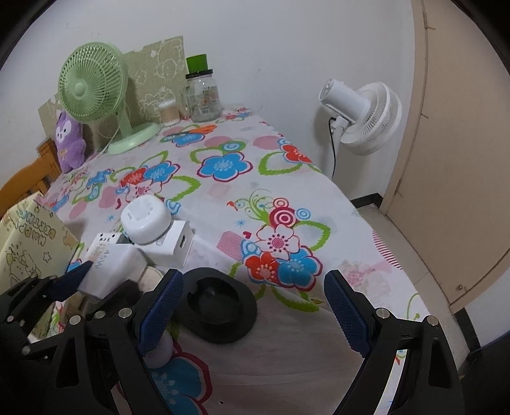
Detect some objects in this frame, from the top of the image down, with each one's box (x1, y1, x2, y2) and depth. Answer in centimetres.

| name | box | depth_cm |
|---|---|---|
| glass jar | [182, 69, 221, 123] | 40.7 |
| white fan | [319, 79, 402, 155] | 46.4 |
| cotton swab container | [158, 99, 180, 127] | 46.6 |
| white round device | [121, 195, 172, 245] | 14.6 |
| white box | [134, 220, 194, 269] | 14.9 |
| black plastic holder | [176, 267, 257, 344] | 13.5 |

